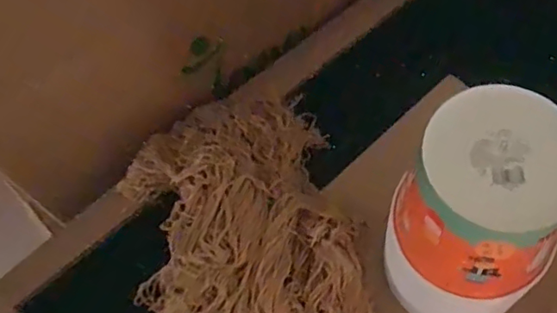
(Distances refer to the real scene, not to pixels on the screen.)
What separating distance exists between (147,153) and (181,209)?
0.315 ft

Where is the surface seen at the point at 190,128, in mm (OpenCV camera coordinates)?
(-104, -35, 717)

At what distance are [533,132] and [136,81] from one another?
46.9cm

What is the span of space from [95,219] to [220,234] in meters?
0.177

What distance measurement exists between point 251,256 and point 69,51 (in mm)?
281

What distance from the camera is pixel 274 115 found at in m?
0.741

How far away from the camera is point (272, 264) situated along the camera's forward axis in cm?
61.2

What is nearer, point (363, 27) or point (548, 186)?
point (548, 186)

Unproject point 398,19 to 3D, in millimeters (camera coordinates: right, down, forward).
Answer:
(179, -205, 820)

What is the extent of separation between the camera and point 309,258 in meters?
0.609

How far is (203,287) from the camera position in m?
0.623

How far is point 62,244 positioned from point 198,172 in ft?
0.605

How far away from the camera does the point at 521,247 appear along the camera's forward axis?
15.61 inches

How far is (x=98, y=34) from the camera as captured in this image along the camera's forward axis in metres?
0.638

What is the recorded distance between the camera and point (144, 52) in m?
0.693

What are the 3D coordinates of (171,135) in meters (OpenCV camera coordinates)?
(-0.128, -0.025, 0.720)

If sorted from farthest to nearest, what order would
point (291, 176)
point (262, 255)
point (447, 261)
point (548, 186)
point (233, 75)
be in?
point (233, 75) > point (291, 176) > point (262, 255) > point (447, 261) > point (548, 186)

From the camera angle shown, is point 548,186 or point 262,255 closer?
point 548,186

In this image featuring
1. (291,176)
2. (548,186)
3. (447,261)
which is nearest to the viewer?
(548,186)

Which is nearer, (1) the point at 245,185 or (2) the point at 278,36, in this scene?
(1) the point at 245,185

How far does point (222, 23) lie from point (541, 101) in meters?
0.449

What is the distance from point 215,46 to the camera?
29.63 inches

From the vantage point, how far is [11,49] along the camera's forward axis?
56.9 centimetres
